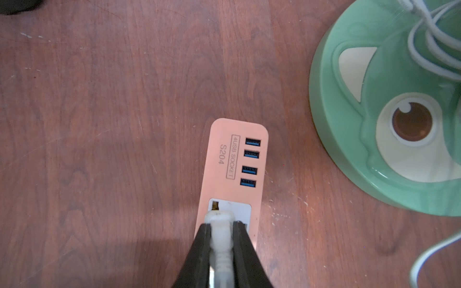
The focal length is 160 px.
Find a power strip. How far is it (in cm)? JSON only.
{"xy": [233, 182], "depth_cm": 16.4}
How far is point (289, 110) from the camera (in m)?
0.175
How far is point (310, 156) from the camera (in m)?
0.169
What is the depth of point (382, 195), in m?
0.151
